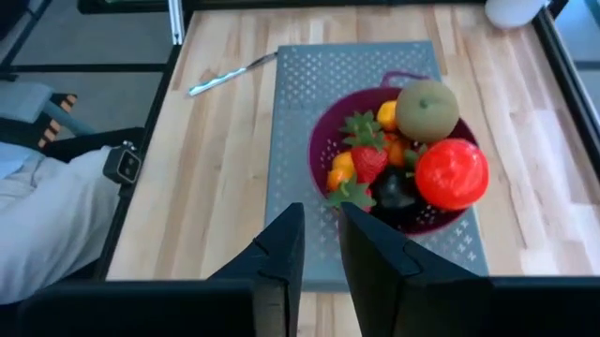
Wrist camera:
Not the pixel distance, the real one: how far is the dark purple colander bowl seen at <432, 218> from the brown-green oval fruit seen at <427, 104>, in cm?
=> My estimate is 9.4 cm.
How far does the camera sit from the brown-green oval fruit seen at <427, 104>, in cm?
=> Maybe 23.7 cm.
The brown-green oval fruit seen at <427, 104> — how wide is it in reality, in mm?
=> Just about 48 mm.
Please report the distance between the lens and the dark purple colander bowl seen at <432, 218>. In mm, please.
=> Somewhere near 254 mm.
